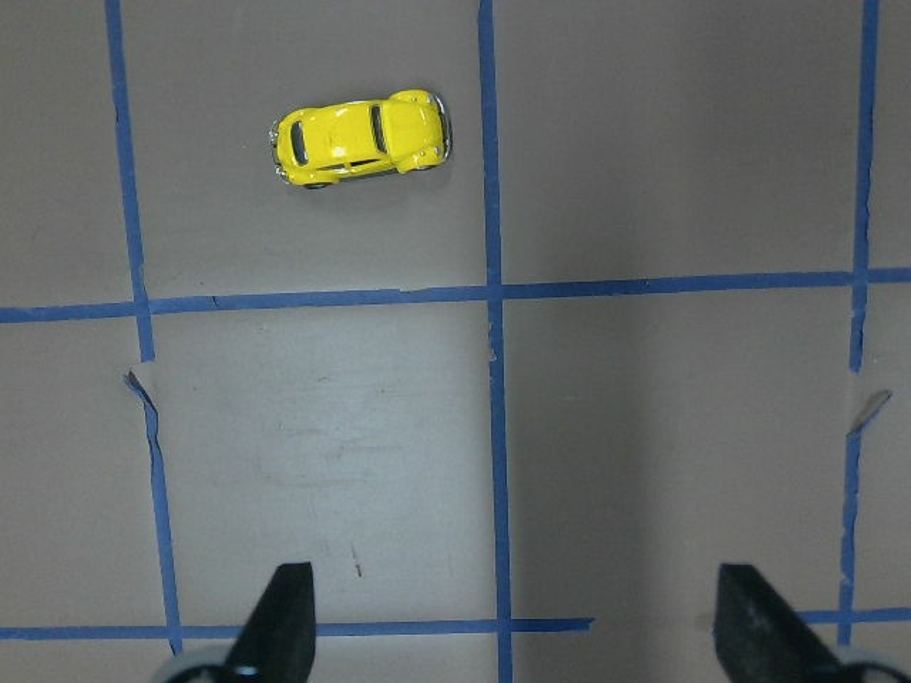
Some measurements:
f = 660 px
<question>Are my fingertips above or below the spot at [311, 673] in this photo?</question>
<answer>above</answer>
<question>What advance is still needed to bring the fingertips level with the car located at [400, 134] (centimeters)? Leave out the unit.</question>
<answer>25.8</answer>
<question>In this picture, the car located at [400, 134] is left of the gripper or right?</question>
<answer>left</answer>
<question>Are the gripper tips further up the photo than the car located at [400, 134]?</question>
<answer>no</answer>
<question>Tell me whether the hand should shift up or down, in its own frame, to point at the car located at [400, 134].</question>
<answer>up</answer>
